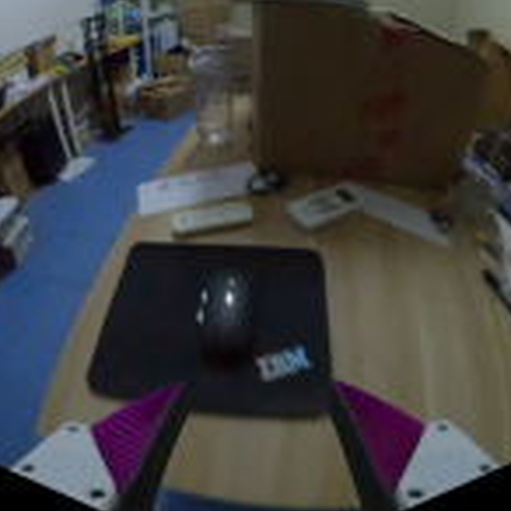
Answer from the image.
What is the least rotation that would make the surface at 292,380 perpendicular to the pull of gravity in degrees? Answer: 0°
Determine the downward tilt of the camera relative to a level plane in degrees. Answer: 48°
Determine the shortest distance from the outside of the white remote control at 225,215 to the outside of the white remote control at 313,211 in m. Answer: 0.05 m
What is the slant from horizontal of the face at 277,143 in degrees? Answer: 89°
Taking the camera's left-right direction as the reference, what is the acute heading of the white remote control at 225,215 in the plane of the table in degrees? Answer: 16°
